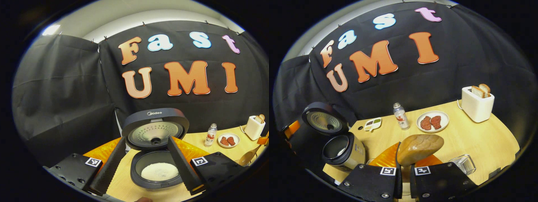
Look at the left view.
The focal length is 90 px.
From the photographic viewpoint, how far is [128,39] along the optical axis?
0.797 metres

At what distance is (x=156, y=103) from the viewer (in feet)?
2.589

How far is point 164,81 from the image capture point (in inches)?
27.58

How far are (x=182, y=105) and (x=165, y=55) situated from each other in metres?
0.512

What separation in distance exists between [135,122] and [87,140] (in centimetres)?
70.7

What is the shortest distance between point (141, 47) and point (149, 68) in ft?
0.932

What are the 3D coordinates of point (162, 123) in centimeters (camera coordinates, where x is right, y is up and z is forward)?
(8.3, -7.7, 25.3)

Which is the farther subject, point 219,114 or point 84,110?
point 84,110

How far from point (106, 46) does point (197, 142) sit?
1585mm

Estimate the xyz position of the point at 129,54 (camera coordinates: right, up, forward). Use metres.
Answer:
(-0.062, 0.552, 0.827)

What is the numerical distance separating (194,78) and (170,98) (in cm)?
27.3

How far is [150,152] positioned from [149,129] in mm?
172

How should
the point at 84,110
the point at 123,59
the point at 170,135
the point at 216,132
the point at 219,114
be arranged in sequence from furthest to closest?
the point at 123,59 > the point at 84,110 > the point at 219,114 > the point at 216,132 > the point at 170,135

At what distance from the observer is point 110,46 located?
0.951 metres

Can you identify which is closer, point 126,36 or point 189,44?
point 189,44

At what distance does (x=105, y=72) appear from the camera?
102.6cm

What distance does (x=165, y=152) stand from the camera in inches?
12.93

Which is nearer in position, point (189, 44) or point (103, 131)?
point (189, 44)

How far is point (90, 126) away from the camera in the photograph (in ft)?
2.439

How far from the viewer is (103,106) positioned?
0.948m

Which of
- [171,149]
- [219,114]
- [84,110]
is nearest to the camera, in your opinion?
[171,149]

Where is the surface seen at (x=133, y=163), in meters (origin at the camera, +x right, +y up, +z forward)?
(-0.016, -0.306, 0.298)

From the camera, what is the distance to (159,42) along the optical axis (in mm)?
632
